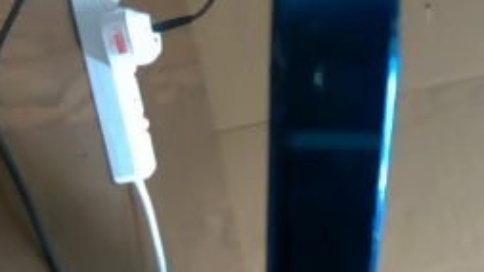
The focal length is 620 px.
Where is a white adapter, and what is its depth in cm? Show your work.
Location: (121, 43)
Endpoints: (89, 73), (157, 56)
Apparent span = sqrt((157 - 89)^2 + (73 - 56)^2) = 70 px
Physical span: about 6.2 cm
Distance from the camera = focal length * physical span / apparent span = 620 * 6.2 / 70 = 54.9 cm
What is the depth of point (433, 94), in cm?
94.3
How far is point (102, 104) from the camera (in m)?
0.556
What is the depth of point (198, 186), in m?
0.830
